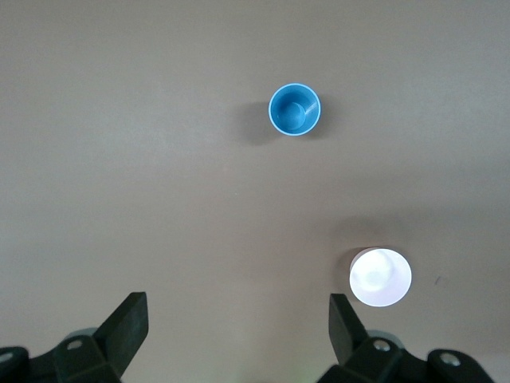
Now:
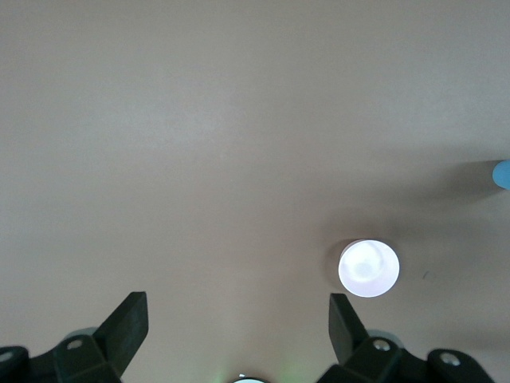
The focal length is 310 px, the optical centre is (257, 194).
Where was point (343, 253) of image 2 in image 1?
[353, 262]
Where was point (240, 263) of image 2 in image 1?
[248, 277]
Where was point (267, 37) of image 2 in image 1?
[266, 46]
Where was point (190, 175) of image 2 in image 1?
[194, 190]
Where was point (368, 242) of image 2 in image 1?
[378, 251]
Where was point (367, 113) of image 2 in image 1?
[372, 119]
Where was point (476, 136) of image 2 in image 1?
[483, 137]
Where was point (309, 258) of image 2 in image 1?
[319, 269]
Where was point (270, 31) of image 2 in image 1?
[269, 40]
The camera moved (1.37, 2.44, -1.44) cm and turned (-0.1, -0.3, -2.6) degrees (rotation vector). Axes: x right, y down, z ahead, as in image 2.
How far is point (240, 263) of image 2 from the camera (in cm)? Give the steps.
In image 1: (248, 277)
Lens distortion: small
Without the rotation = (248, 277) rotated by (0.1, 0.3, 2.6) degrees = (246, 276)
Disparity in y = 276 - 263 = 13 px
Pixels from centre = 276 - 194 = 82 px
Depth = (focal length * move down - pixels from centre * move ahead) / disparity = (310 * 2.44 - 82 * (-1.44)) / 13 = (756.4 - (-118.08)) / 13 = 874.48 / 13 = 67.3 cm
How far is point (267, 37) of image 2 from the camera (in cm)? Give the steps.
In image 1: (266, 46)
Lens distortion: small
Without the rotation = (266, 46) rotated by (0.1, 0.3, 2.6) degrees = (274, 46)
Disparity in y = 46 - 37 = 9 px, too small to triangulate
Estimated depth ≈ 59.5 cm
